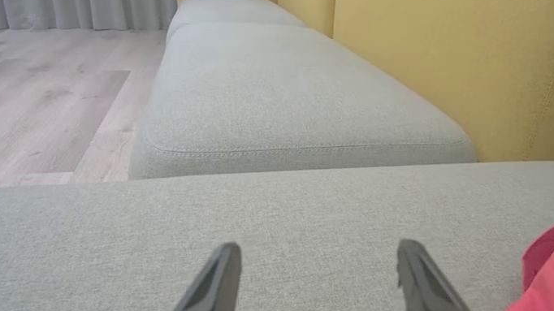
Query: Give me the depth of the yellow backrest at pixel 526,31. Report lengths in inches. Digits only.
Result: 24.1
Query: Point 296,168 further away than point 38,127? Write 1 for yes and 0 for no.
Result: 0
Query: Okay, point 281,18 versus point 405,170: which one's closer to the camera?
Result: point 405,170
Query: Need depth of point 396,110 from the camera. Report lengths in inches. Digits only.
Result: 26.9
